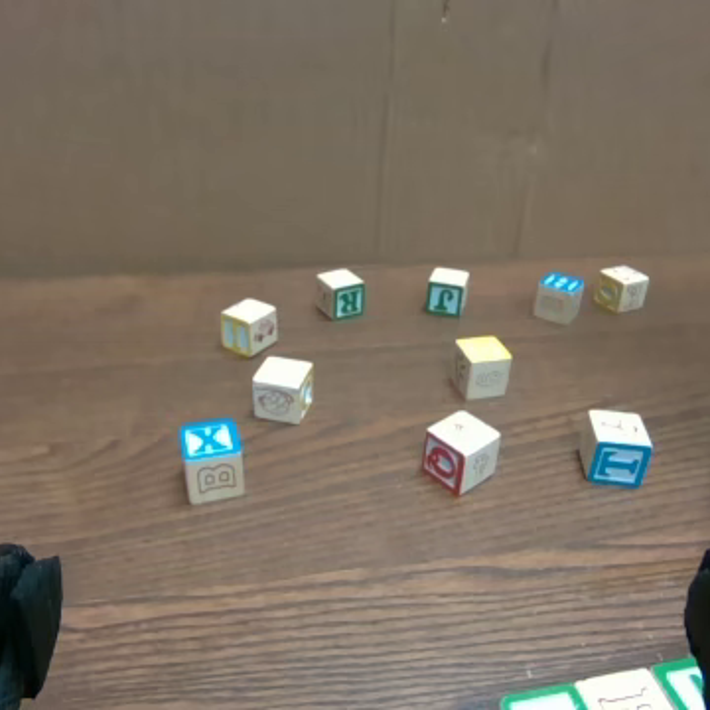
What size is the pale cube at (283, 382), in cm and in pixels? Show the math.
Real size: about 4.0 cm
Edges: (283, 357), (283, 421)
Size in pixels = 421 - 357 = 64 px
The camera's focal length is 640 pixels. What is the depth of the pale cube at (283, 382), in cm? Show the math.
Distance from the camera = focal length * real size / size in pixels = 640 * 4.0 / 64 = 40.0 cm
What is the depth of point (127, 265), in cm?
60.7
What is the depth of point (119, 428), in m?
0.397
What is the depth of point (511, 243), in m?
0.653
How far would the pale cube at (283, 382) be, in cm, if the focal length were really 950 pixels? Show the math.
Distance from the camera = focal length * real size / size in pixels = 950 * 4.0 / 64 = 59.4 cm
